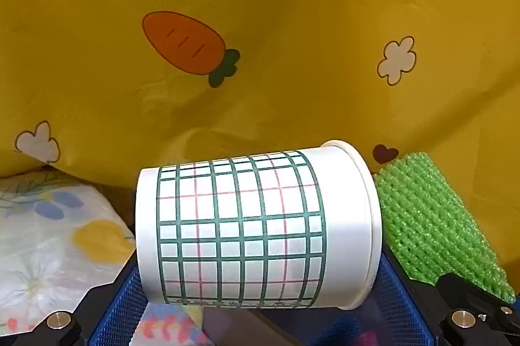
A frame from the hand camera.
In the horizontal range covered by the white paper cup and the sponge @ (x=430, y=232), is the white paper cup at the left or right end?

left

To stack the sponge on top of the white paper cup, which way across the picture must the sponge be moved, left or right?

left

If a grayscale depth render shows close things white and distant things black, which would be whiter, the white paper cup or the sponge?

the white paper cup

